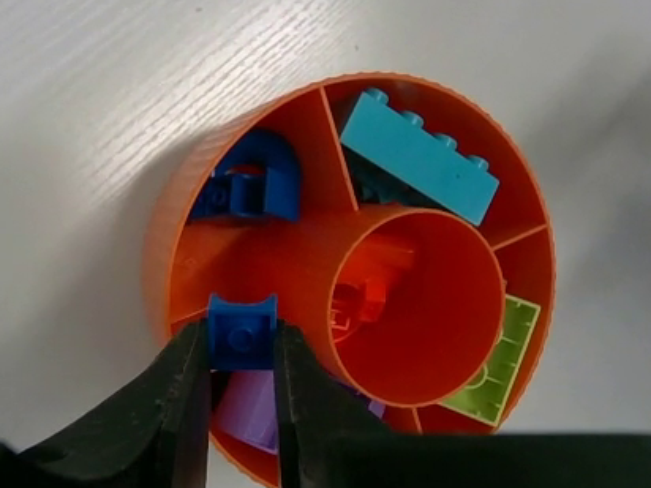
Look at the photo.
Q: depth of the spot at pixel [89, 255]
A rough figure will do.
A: 10in
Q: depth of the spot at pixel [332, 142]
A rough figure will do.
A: 8in
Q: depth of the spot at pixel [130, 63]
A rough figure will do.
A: 10in
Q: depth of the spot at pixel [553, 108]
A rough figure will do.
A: 14in
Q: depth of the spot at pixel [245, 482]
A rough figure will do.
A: 12in
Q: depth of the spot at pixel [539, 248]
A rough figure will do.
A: 10in
